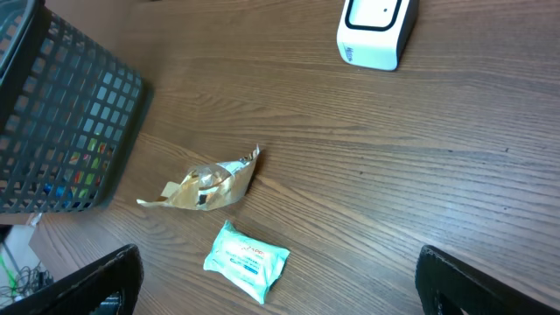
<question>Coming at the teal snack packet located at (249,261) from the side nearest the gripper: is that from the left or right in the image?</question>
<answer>Right.</answer>
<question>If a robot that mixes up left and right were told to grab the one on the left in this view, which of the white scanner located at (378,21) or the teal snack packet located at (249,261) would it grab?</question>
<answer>The white scanner.</answer>
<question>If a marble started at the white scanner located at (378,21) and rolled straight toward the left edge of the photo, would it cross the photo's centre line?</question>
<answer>Yes.</answer>
